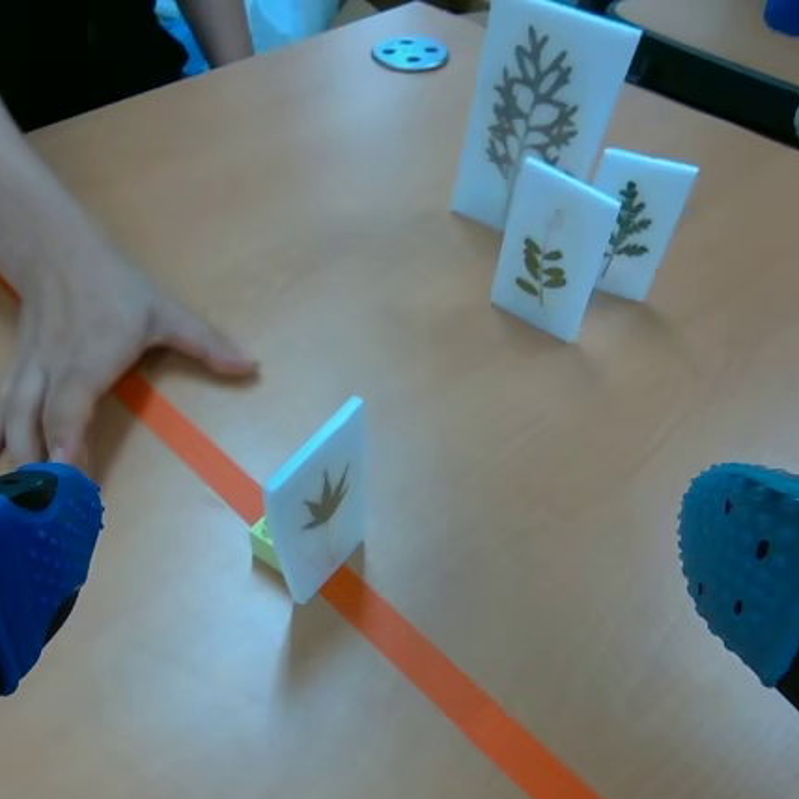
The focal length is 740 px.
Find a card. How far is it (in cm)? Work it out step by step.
Location: (560, 223)
Edge pixels: (505, 235), (599, 266)
Span in the image = sqrt((599 - 505)^2 + (266 - 235)^2) = 99 px
Real span ≈ 5.9 cm
Depth = focal length * real span / span in the image = 740 * 5.9 / 99 = 44.1 cm
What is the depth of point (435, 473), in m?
0.391
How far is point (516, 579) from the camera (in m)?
0.351
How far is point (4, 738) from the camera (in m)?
0.297
